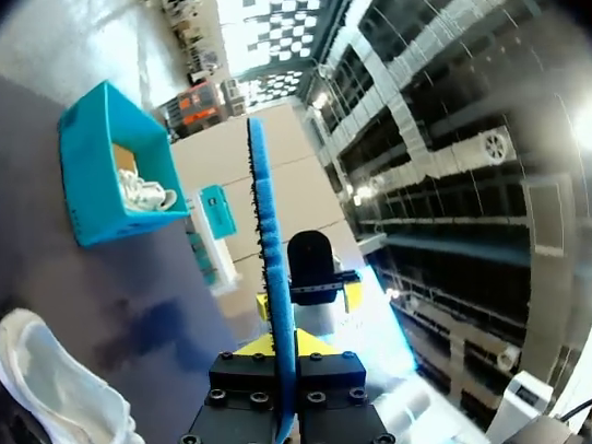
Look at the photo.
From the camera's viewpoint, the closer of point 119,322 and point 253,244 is point 119,322.
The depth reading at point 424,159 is 13 ft.
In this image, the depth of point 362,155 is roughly 22 ft.
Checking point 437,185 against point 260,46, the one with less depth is point 437,185.
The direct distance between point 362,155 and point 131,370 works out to 23 ft.
